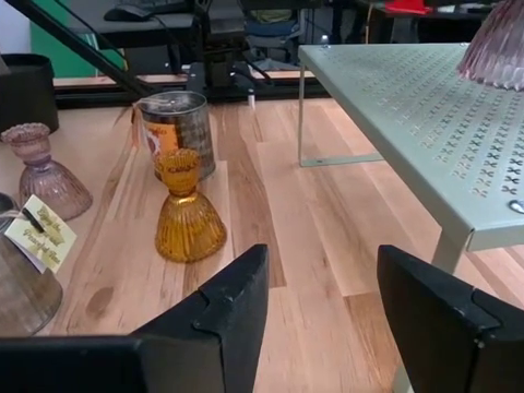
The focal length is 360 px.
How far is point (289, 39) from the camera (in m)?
3.499
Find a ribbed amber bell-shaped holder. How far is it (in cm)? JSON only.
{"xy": [191, 235], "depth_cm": 32.7}
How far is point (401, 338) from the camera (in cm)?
8.9
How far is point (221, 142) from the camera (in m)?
0.533
